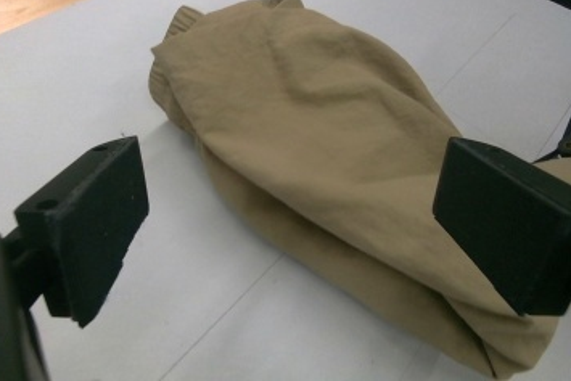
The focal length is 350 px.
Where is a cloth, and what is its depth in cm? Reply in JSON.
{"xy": [309, 113], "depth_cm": 20.2}
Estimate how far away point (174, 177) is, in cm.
23.7
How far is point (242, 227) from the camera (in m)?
0.22
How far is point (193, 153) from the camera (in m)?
0.25
